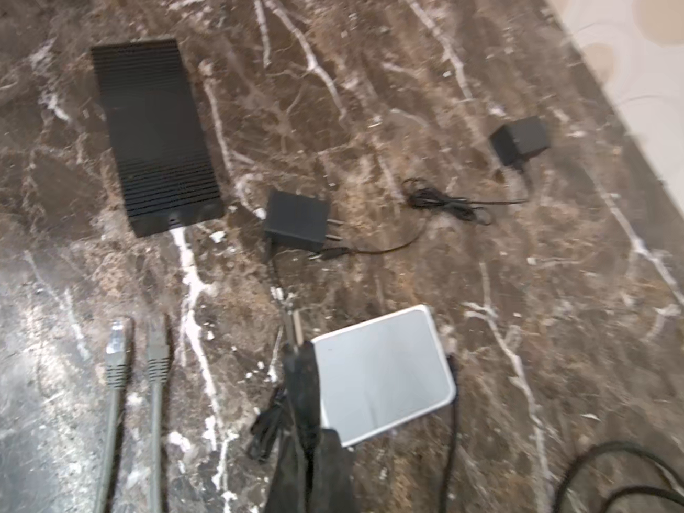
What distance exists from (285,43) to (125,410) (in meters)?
0.33

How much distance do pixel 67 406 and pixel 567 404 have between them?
0.39 m

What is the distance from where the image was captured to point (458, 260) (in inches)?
13.22

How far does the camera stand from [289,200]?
26.9 cm

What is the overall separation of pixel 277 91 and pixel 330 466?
12.34 inches

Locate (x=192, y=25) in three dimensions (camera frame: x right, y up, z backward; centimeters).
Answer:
(-14.1, 20.2, -31.3)

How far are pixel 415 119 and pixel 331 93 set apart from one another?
0.298 feet

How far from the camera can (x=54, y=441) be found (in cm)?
20.4

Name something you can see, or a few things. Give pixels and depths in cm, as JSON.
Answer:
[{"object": "black ribbed box", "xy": [157, 135], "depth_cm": 24.9}, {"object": "thin plug", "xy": [332, 252], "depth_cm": 29.3}, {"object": "black adapter", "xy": [296, 221], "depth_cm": 26.6}, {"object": "smaller adapter", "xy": [519, 140], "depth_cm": 36.5}, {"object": "white switch", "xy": [385, 375], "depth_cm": 26.0}]

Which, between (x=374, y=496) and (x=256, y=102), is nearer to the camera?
(x=374, y=496)

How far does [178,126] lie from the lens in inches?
10.10

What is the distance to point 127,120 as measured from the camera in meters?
0.24

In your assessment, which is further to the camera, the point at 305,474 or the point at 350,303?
the point at 350,303

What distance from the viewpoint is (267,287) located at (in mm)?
272

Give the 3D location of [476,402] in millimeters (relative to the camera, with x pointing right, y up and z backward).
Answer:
(109, -112, -303)

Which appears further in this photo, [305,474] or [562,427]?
[562,427]

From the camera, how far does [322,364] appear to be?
0.25 m

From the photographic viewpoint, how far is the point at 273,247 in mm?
282
